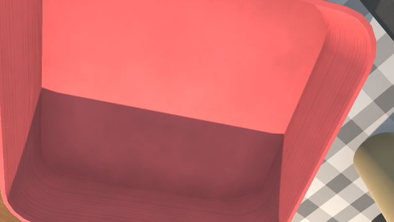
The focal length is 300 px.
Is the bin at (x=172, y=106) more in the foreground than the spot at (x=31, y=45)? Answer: Nope.
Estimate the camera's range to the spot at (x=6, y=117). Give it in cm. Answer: Roughly 22.5 centimetres.
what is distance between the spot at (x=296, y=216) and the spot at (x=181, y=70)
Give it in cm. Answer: Roughly 25.0 centimetres.
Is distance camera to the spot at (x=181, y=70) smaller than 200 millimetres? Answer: Nope.
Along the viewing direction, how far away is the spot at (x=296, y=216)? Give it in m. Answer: Roughly 0.386 metres.
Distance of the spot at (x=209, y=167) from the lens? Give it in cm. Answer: Roughly 33.8 centimetres.
